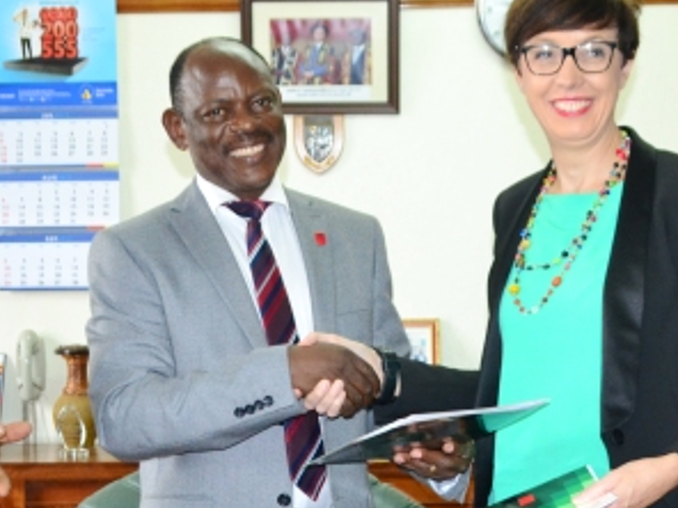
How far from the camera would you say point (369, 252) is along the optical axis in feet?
6.92

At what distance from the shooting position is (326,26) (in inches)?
160

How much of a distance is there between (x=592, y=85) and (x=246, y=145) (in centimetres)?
57

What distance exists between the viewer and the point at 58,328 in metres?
4.23

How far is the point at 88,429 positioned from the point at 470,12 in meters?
1.89

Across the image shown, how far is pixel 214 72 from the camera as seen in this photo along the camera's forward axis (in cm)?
201

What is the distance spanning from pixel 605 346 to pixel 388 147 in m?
2.46

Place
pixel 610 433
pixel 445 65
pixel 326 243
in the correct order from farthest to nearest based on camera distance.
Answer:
pixel 445 65
pixel 326 243
pixel 610 433

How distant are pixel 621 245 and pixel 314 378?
506mm

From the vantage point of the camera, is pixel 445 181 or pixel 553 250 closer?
pixel 553 250

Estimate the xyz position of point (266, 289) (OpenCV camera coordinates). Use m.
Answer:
(-0.12, 0.06, 2.00)

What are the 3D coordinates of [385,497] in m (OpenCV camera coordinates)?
(0.12, 0.62, 3.01)

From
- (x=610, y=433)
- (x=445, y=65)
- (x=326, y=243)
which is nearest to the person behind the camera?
(x=610, y=433)

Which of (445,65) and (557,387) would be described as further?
(445,65)

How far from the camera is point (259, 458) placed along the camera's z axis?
1.90 meters

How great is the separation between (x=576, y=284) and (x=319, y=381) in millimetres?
426

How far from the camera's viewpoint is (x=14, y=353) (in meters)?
4.25

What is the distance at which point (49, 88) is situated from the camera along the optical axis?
4169mm

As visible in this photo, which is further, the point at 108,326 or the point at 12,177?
the point at 12,177

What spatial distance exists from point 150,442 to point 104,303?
0.90ft

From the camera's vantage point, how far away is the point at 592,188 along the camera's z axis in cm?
192

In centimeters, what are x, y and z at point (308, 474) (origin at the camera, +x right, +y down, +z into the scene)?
(-5, 36, 195)

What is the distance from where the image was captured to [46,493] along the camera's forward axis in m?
3.74
